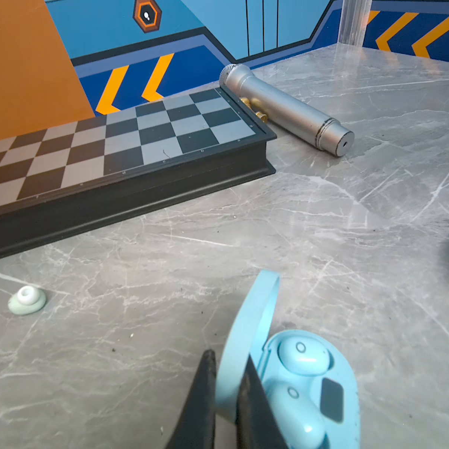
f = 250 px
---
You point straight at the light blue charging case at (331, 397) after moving 4 cm to the right and 1 cm down.
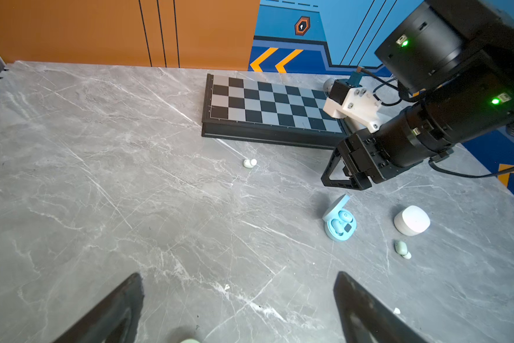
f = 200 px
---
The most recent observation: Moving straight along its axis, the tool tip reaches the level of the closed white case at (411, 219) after 21 cm.
